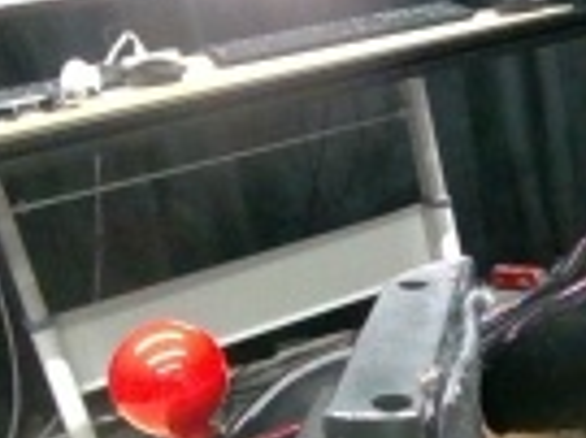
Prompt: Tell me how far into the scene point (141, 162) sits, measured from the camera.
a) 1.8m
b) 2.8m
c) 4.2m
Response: a

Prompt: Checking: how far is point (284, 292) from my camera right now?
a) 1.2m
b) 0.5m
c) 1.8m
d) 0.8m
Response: c

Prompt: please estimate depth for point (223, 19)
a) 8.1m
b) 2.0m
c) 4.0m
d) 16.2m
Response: b

